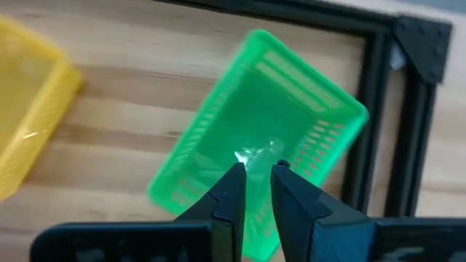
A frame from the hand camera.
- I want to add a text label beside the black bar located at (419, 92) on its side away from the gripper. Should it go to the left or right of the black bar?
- Right.
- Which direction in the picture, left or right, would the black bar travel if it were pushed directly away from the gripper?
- Right.
